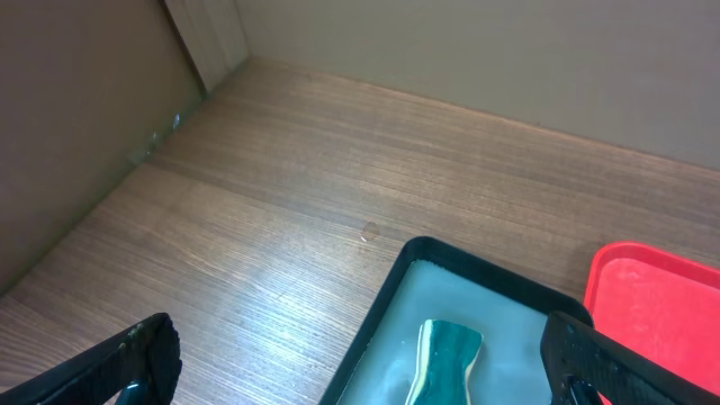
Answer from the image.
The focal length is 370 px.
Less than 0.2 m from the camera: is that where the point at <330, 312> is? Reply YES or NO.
NO
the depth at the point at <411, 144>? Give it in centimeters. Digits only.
52.5
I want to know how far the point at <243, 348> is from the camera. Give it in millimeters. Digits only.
373
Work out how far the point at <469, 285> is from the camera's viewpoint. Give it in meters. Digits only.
0.393
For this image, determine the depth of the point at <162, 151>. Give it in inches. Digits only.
21.6
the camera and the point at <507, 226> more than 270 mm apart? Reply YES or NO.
YES
